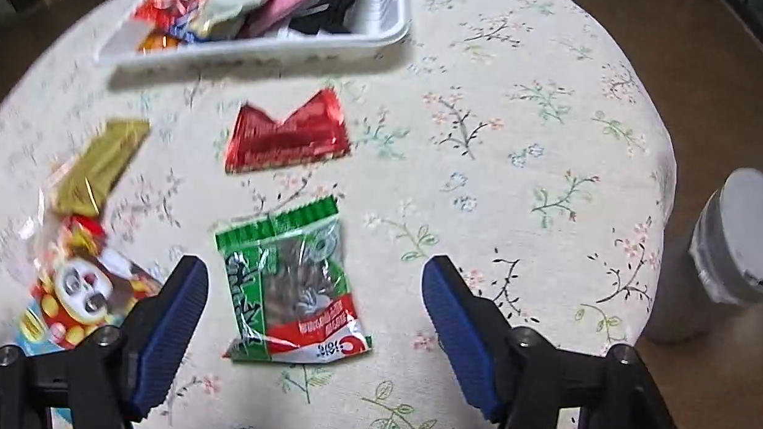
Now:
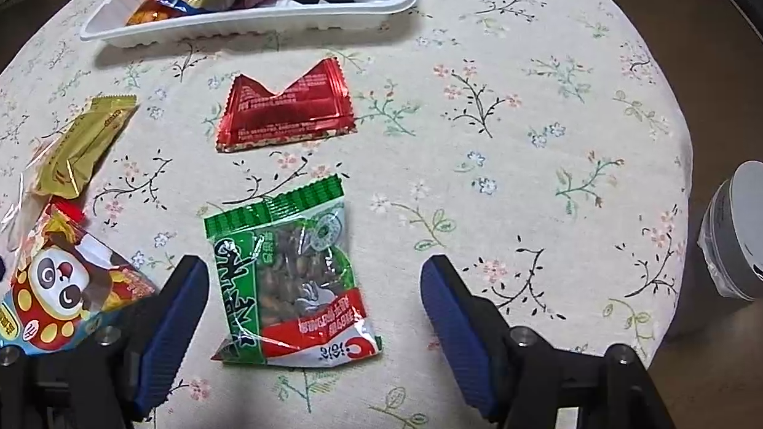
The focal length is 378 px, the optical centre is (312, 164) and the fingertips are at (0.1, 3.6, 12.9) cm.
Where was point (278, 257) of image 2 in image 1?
[281, 268]
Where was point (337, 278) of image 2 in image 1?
[333, 285]
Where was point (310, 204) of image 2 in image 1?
[309, 220]
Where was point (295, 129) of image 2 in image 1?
[296, 154]
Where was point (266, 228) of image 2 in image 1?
[270, 242]
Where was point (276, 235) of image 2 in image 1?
[280, 247]
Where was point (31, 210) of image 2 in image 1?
[50, 225]
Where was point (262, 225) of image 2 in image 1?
[266, 239]
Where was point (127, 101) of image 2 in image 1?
[141, 124]
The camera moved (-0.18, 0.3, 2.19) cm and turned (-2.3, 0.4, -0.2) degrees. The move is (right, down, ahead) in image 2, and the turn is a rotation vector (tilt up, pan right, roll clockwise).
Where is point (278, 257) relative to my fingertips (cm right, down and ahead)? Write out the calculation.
Same point in image 1: (281, 268)
Lens distortion: small
Corrected for the turn = (281, 268) rotated by (2.3, -0.4, 0.2) degrees = (278, 252)
Disparity in y = 252 - 257 = -5 px, too small to triangulate
Estimated depth ~ 14.4 cm
Right of the camera ~ -1.3 cm
Down from the camera ~ 3.7 cm
Offset = (right, down, depth) - fingertips = (-1.3, 3.7, 14.4) - (0.1, 3.6, 12.9) = (-1.4, 0.1, 1.5) cm
Would the fingertips close on that exact spot? maybe
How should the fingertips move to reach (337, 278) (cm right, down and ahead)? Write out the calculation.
Same point in image 1: (333, 285)
Lens distortion: small
Corrected for the turn = (333, 285) rotated by (2.3, -0.4, 0.2) degrees = (330, 269)
Disparity in y = 269 - 278 = -9 px, too small to triangulate
Estimated depth ~ 13.7 cm
Right of the camera ~ 0.9 cm
Down from the camera ~ 4.3 cm
Offset = (right, down, depth) - fingertips = (0.9, 4.3, 13.7) - (0.1, 3.6, 12.9) = (0.8, 0.7, 0.8) cm
Would the fingertips close on that exact spot? maybe
